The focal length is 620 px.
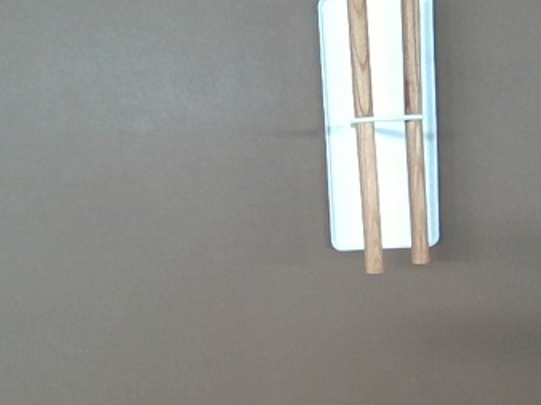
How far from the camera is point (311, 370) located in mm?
637

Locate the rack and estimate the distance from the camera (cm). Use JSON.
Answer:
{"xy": [336, 77], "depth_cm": 60.4}

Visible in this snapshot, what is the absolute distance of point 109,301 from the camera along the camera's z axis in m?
0.66

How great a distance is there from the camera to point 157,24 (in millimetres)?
631

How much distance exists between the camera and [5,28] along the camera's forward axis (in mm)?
652

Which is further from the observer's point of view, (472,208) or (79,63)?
(79,63)

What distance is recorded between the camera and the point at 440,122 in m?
0.60

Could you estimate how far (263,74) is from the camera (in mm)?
620

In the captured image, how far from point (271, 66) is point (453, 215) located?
0.752 ft

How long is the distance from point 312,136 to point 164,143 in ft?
0.49

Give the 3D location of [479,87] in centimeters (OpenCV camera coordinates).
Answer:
(19.9, -11.0, 59.0)

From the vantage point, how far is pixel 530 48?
1.904 feet

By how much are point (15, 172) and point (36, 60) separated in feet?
0.37

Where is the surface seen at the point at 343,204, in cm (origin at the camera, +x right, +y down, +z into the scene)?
(7.2, 0.2, 60.6)

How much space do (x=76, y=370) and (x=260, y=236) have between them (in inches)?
9.89

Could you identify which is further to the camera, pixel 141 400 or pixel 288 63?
pixel 141 400

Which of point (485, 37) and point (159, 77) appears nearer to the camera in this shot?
point (485, 37)

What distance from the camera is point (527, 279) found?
596 millimetres
